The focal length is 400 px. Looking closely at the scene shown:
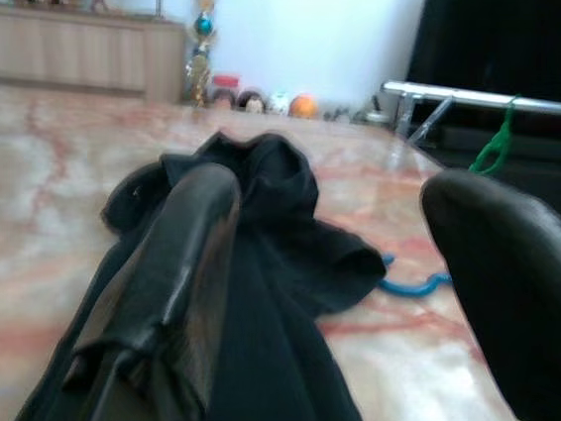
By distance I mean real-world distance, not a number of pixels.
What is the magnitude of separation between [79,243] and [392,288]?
0.252 m

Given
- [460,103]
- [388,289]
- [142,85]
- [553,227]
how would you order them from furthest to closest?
1. [142,85]
2. [460,103]
3. [388,289]
4. [553,227]

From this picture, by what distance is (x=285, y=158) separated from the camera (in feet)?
0.952

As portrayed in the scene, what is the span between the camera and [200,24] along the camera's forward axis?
145.8 cm

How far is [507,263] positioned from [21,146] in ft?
1.910

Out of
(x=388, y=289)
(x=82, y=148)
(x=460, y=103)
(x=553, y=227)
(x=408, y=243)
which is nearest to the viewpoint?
(x=553, y=227)

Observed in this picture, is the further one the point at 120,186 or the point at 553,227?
the point at 120,186

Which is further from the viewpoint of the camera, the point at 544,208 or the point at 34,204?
the point at 34,204

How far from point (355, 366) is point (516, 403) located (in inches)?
6.84

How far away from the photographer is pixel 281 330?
0.664 ft

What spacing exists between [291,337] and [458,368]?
0.395 ft

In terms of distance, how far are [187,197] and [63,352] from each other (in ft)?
0.600

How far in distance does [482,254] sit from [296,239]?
22.3 cm

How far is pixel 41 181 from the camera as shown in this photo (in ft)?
1.367

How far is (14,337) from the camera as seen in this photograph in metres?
0.222

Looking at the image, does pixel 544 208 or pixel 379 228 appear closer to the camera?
pixel 544 208

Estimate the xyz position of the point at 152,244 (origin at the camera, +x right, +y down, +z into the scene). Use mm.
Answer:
(-21, 6, 65)

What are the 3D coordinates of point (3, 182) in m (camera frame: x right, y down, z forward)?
(-0.279, -0.028, 0.401)

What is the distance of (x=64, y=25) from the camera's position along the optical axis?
94.8 centimetres

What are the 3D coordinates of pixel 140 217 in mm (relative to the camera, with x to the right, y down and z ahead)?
(-111, 6, 317)

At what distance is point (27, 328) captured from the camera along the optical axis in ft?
0.753

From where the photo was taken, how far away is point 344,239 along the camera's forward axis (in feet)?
0.974

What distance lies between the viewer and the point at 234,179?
0.301 feet
